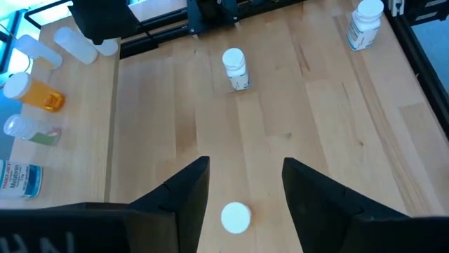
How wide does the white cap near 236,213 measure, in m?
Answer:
0.044 meters.
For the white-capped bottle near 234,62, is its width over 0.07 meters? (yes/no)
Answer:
No.
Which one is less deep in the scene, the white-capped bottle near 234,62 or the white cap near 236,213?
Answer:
The white cap.
